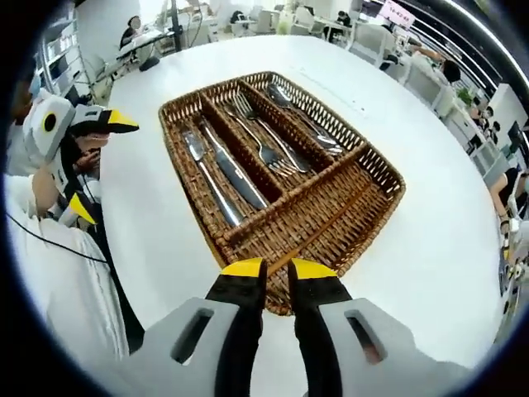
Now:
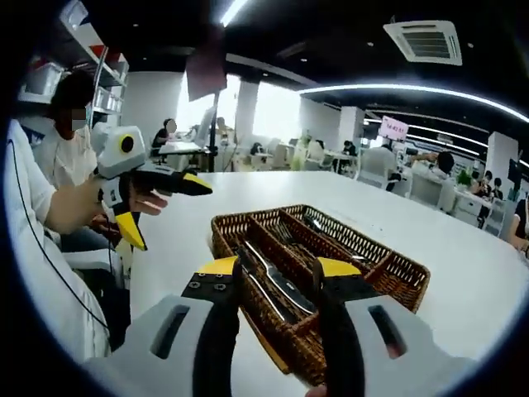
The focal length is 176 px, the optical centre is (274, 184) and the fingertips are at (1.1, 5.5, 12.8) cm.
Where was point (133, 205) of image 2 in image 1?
[85, 145]
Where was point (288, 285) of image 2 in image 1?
[237, 173]
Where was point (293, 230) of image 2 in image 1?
[254, 101]
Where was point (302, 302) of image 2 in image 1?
[250, 194]
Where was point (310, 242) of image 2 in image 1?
[270, 115]
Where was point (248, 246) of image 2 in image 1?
[202, 127]
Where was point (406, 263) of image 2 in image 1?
[381, 162]
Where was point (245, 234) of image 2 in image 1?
[201, 113]
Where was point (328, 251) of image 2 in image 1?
[289, 128]
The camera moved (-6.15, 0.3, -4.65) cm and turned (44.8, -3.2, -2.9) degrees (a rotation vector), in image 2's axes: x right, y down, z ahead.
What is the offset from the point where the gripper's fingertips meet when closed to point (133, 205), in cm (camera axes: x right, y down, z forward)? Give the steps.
Match in image 1: (85, 145)
Lens distortion: too large to triangulate
Depth ≈ 22.1 cm
Right of the camera ≈ -23.4 cm
Down from the camera ≈ 3.6 cm
Offset = (right, down, depth) - fingertips = (-23.4, 3.6, 22.1) - (1.1, 5.5, 12.8) = (-24.5, -1.9, 9.3) cm
Between the fingers? no
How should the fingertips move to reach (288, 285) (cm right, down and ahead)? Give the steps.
Match in image 1: (237, 173)
Lens distortion: significant, but it mostly cancels in the depth
Corrected for the turn = (237, 173) rotated by (-44.8, 3.2, 2.9) degrees = (234, 335)
Parallax in x = 234 - 288 = -54 px
Pixels from centre = 234 - 274 = -40 px
Depth = (focal length * move right - pixels from centre * move ahead) / parallax = (176 * (-6.15) - (-40) * (-4.65)) / (-54) = (-1082.4 - 186) / (-54) = -1268.4 / (-54) = 23.5 cm
Right of the camera ≈ 2.3 cm
Down from the camera ≈ 15.5 cm
Offset = (right, down, depth) - fingertips = (2.3, 15.5, 23.5) - (1.1, 5.5, 12.8) = (1.2, 10.0, 10.7) cm
Between the fingers? no
